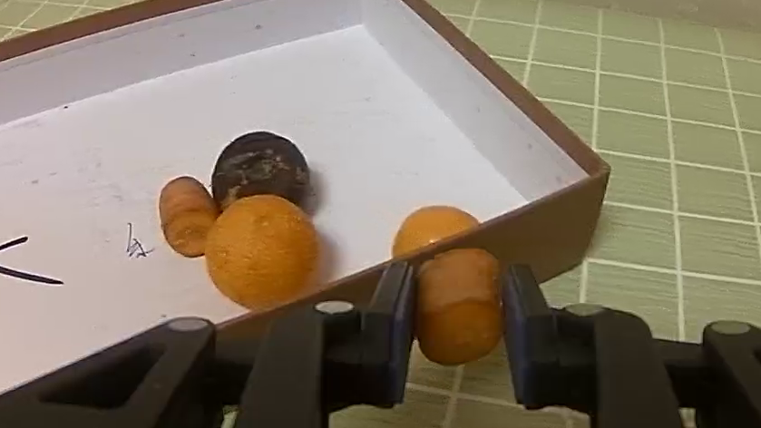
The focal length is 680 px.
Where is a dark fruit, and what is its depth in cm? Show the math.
Pixel: (258, 161)
Endpoints: (213, 171), (309, 167)
Size in pixels = √((309 - 213)² + (171 - 167)²) = 96 px
Actual size ≈ 3.8 cm
Distance = focal length · actual size / size in pixels = 680 · 3.8 / 96 = 26.9 cm
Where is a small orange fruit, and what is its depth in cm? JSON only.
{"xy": [263, 243], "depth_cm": 21.0}
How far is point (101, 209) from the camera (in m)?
0.259
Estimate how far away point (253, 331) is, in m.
0.171
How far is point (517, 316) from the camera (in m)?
0.113
